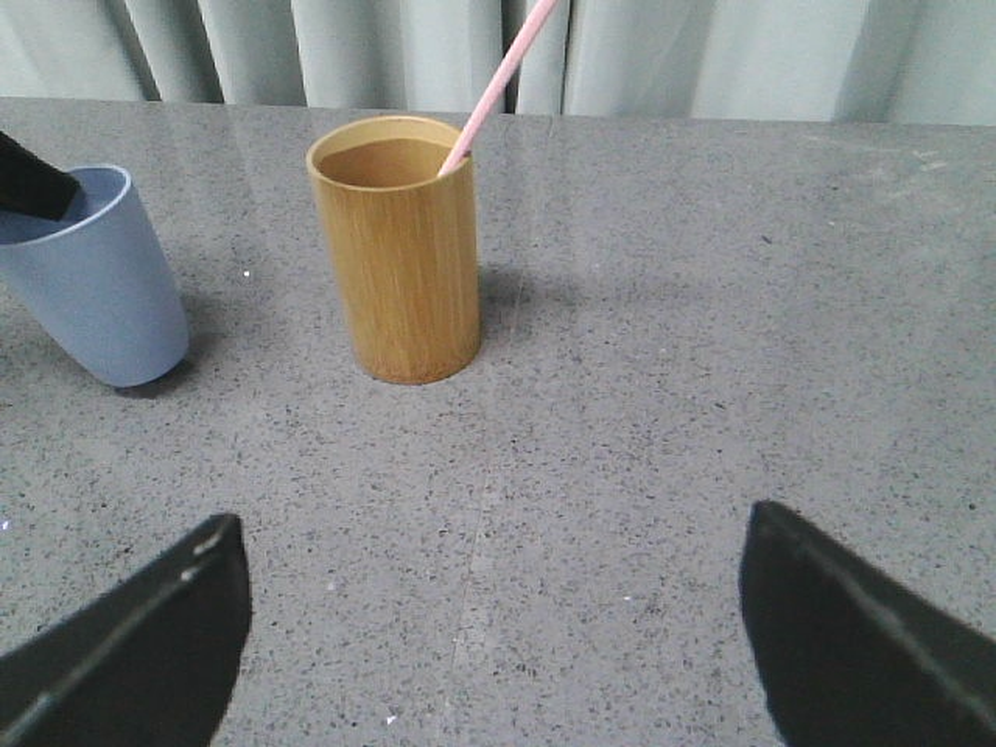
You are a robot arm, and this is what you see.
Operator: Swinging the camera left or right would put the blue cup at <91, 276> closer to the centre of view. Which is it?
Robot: Left.
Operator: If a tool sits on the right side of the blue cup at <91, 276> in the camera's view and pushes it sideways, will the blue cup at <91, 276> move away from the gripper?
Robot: Yes.
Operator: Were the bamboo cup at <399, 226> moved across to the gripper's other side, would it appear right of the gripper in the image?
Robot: Yes.
